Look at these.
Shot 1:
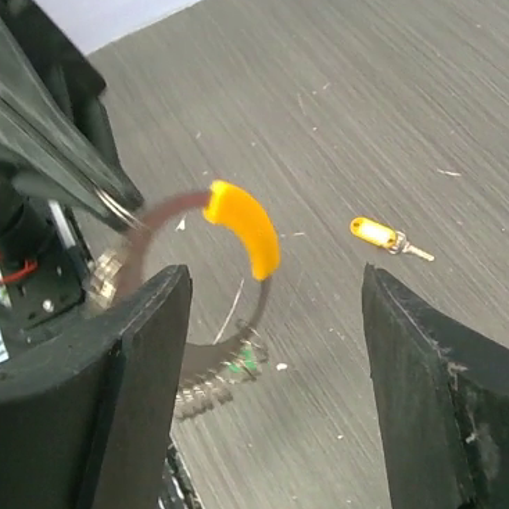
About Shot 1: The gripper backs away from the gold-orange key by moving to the left.
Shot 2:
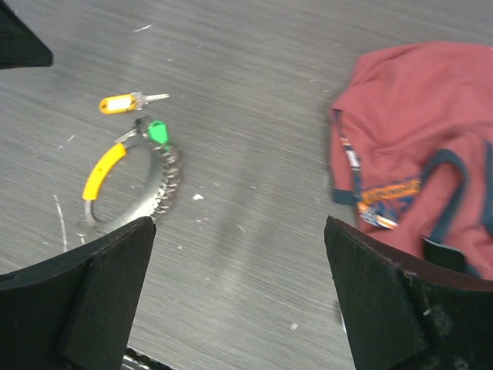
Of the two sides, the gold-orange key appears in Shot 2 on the left.
